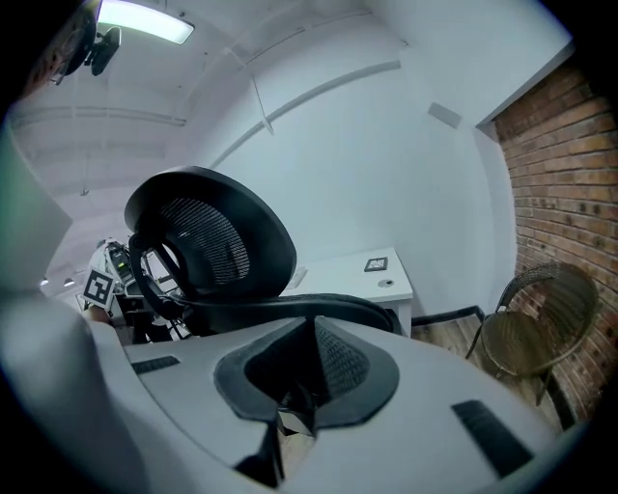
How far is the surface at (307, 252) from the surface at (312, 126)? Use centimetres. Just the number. 107.2
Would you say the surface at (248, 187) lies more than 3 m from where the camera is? no
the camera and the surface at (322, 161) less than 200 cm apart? yes
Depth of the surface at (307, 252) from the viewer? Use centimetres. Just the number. 128.9
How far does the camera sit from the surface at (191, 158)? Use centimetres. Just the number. 165.0
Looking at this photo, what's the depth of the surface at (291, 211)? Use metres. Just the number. 1.257
